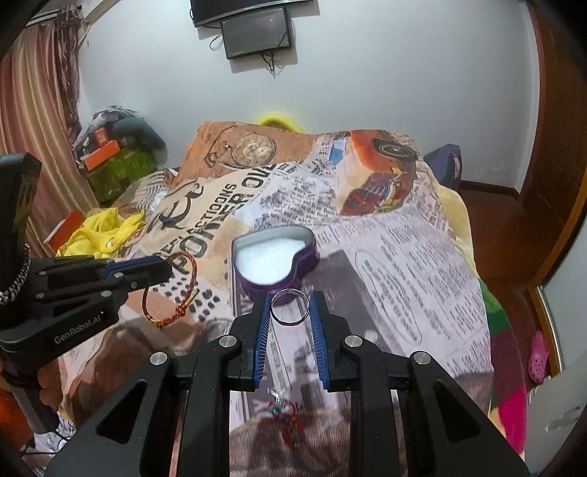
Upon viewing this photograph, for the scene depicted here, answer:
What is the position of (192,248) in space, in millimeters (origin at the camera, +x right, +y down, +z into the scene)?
(-130, 7, 296)

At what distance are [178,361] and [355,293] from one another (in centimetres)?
18.6

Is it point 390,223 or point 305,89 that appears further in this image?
point 305,89

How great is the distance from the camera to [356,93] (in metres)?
1.090

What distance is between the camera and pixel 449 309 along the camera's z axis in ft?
0.596

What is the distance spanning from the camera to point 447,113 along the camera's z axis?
1.009m

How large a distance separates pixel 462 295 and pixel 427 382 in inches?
8.02

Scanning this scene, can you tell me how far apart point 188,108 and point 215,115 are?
220mm

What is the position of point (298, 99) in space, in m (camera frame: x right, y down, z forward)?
(0.074, -0.869, 1.183)

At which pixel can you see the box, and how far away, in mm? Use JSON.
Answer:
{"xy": [273, 259], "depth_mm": 249}

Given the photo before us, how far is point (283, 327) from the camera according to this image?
0.663 ft

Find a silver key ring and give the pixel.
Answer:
(289,306)

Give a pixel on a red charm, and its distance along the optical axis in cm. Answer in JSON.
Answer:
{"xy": [290, 422], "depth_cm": 13.1}

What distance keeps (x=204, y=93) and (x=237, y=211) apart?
1360 mm

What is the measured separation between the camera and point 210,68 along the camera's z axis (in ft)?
3.510

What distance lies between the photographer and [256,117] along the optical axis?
129.5 cm

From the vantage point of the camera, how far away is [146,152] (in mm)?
1425

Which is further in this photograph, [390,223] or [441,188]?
[441,188]

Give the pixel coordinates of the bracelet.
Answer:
[193, 275]

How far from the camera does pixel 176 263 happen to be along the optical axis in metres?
0.278

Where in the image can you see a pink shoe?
(539,356)
